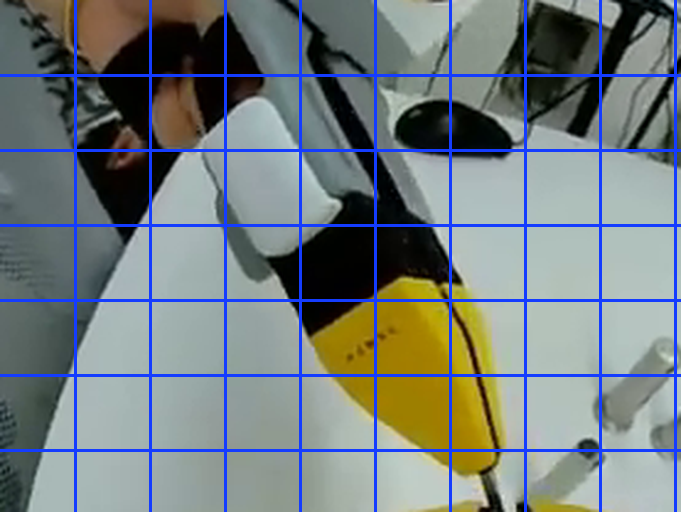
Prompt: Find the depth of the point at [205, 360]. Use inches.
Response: 10.4 inches

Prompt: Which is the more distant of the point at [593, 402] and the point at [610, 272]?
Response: the point at [610, 272]

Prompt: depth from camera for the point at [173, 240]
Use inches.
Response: 12.8 inches

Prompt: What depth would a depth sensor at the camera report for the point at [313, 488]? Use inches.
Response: 8.7 inches

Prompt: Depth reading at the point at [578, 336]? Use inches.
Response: 12.2 inches

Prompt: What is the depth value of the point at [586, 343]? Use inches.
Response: 12.0 inches

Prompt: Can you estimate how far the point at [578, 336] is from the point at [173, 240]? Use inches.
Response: 10.7 inches

